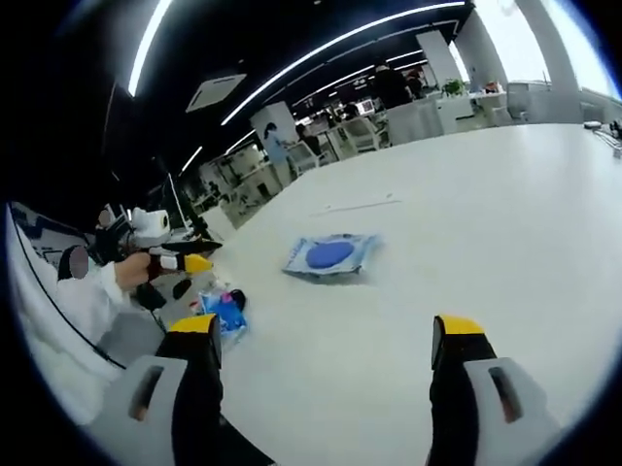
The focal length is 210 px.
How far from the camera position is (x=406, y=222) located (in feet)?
1.322

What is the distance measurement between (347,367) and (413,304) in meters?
0.120

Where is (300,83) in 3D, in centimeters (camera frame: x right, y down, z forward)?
(-58.2, -393.0, 467.6)

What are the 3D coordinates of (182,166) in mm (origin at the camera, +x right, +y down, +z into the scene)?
(-3912, -1669, 4613)

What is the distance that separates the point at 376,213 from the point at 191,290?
2.129ft

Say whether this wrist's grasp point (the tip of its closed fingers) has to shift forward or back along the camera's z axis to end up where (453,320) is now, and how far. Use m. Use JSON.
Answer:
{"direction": "back", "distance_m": 0.045}

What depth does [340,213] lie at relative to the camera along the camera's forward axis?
58.0 centimetres

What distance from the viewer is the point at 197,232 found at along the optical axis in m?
0.823

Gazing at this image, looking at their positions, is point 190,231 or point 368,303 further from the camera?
point 190,231

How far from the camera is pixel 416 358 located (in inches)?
7.00

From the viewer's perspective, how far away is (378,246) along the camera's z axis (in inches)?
15.16

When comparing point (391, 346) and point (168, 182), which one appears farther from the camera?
point (168, 182)

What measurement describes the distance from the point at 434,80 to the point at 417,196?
5.783 meters

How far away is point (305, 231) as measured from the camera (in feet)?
1.903

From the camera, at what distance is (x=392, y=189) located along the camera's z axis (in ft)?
1.840

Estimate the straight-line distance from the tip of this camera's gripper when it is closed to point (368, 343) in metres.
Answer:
0.144

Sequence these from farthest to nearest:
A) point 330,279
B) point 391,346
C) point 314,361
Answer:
point 330,279, point 314,361, point 391,346

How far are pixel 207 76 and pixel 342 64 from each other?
383.0 centimetres

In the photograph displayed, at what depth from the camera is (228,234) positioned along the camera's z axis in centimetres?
224.4

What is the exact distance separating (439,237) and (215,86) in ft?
12.157

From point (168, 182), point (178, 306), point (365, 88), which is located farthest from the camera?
point (365, 88)

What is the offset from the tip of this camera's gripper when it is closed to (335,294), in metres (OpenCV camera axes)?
(0.012, 0.059, 0.201)

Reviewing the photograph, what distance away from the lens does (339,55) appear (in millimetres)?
4093

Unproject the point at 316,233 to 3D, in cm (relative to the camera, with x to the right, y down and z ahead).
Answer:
(-1.4, 2.0, 54.3)

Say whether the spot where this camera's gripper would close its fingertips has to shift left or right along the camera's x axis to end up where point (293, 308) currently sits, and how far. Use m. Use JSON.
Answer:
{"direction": "left", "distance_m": 0.060}

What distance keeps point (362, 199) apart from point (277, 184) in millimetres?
4253

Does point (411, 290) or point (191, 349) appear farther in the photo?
point (411, 290)
